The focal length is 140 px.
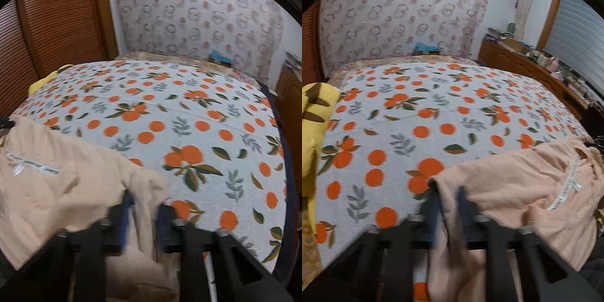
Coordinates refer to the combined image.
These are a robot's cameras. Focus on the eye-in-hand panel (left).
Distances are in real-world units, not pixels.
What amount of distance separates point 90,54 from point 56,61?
0.368 meters

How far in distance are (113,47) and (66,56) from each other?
1.952 ft

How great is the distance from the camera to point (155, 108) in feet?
0.560

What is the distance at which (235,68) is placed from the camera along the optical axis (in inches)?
57.85

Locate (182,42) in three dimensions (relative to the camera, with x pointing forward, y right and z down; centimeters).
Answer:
(153.5, 45.7, -152.1)

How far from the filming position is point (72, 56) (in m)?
0.824

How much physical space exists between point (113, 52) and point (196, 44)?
112.8 cm

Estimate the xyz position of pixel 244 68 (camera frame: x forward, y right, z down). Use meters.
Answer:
(1.391, 1.285, -1.134)

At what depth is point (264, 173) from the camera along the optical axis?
11.0 centimetres

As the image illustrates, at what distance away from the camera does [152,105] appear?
0.575 ft

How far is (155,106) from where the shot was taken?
17.3 cm

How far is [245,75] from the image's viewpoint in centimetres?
95.0

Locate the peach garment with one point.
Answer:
(50, 186)

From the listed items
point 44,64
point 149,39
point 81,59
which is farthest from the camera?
point 149,39

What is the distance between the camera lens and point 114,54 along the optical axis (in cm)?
123.6

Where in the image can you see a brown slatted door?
(15, 58)

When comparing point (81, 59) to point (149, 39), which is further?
point (149, 39)

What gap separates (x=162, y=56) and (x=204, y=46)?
34.13 inches

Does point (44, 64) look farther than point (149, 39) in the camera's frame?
No
